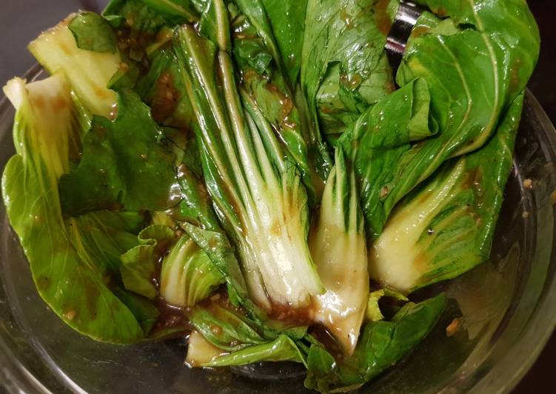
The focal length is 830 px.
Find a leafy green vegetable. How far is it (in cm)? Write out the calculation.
Pixel: (248, 178)
Edges: (190, 27), (297, 306)
Apparent size = √((297 − 190)² + (306 − 27)²) = 299 px
Physical size ≈ 12.0 cm
Depth = focal length × physical size ÷ apparent size = 830 × 12.0 ÷ 299 = 33.3 cm
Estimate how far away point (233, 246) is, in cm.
32.8
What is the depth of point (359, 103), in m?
0.33
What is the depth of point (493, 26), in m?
0.31
